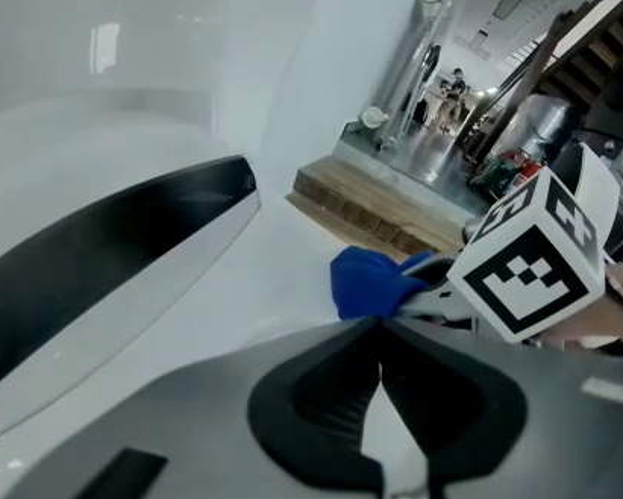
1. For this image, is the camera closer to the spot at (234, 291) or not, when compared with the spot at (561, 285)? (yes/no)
No
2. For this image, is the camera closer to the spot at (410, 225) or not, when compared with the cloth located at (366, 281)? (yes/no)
No
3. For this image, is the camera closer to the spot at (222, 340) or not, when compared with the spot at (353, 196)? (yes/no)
Yes
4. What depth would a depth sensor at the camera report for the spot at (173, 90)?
The spot at (173, 90) sits about 7.3 inches away.
